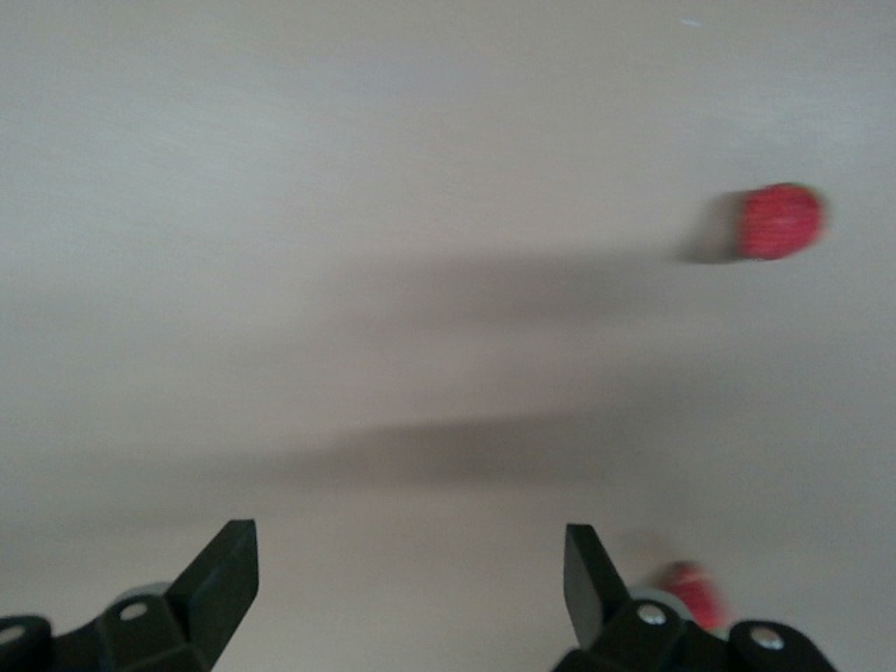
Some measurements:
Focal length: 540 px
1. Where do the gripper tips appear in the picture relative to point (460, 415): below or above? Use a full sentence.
In the picture, the gripper tips are below point (460, 415).
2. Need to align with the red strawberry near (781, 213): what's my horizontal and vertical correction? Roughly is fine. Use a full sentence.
In the plane normal to the approach direction, the tool must move to align with the red strawberry near (781, 213) by 15 cm right and 10 cm up.
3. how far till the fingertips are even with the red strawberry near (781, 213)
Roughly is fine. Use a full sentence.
In the gripper's forward direction, the gap from the tips to the red strawberry near (781, 213) measures 7 cm.
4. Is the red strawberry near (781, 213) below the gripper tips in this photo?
No.
